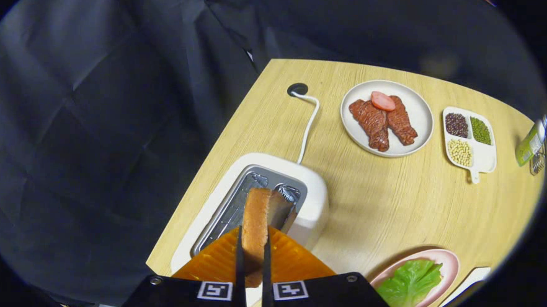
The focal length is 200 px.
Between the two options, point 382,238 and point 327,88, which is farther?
point 327,88

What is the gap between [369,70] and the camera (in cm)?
46.9

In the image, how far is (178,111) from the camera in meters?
0.717

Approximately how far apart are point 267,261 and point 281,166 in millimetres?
132

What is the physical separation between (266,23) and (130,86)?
1.969 feet

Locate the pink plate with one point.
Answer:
[446, 262]

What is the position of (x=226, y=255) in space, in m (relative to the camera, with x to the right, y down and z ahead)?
(-0.025, 0.067, 0.100)

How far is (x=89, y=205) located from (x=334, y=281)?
2.504 ft

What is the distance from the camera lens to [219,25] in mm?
626

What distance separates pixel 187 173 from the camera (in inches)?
32.01

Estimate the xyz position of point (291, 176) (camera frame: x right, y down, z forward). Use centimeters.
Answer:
(1.9, 2.7, 20.7)

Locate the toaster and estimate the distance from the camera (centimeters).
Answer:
[313,197], 18.9 centimeters

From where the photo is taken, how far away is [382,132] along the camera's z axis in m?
0.343

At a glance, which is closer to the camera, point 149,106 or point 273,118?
point 273,118

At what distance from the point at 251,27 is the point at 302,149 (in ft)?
2.186

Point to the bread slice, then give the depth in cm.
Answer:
[255,226], 12.9 cm

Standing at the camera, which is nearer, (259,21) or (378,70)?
(378,70)

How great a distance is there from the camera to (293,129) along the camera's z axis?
0.446 meters

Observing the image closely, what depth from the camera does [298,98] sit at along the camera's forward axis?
0.492 metres

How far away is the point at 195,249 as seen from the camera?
0.196 metres
